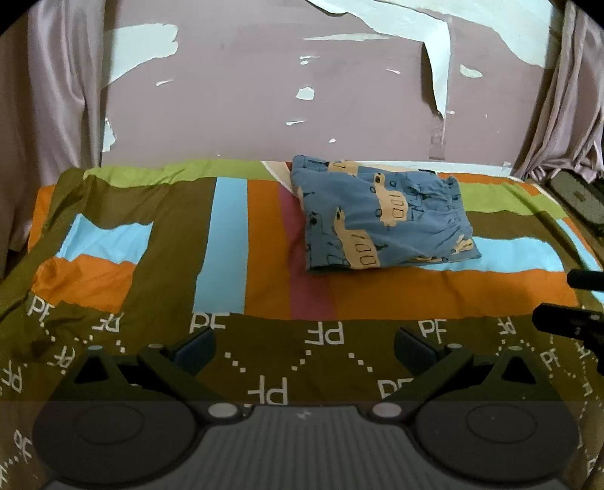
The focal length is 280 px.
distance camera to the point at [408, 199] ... 33.2 cm
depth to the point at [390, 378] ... 19.6 cm
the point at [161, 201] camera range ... 30.6 cm
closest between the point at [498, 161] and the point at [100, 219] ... the point at [100, 219]
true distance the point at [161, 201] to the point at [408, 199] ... 30.6 cm
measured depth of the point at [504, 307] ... 26.1 cm
